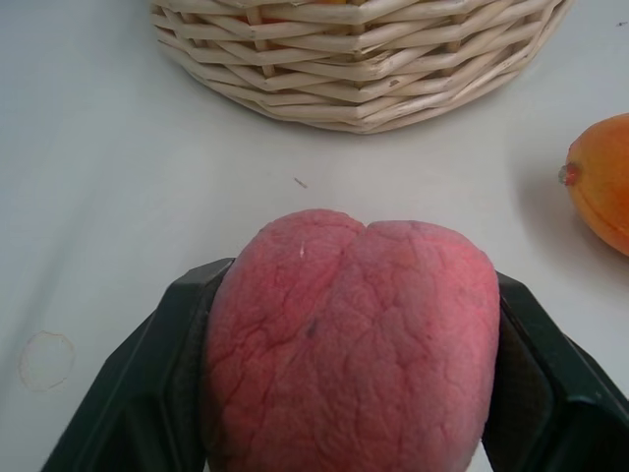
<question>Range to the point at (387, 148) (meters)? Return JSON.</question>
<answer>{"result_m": 0.172}</answer>
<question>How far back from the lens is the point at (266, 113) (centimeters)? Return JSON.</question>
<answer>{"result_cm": 17.7}</answer>
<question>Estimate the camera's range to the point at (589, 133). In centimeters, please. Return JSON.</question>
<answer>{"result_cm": 13.4}</answer>
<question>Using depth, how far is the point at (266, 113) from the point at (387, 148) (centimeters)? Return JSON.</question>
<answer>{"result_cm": 5.7}</answer>
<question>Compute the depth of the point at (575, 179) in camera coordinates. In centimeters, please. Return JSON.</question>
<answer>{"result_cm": 13.4}</answer>
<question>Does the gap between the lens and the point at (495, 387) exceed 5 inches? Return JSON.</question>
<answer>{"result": false}</answer>
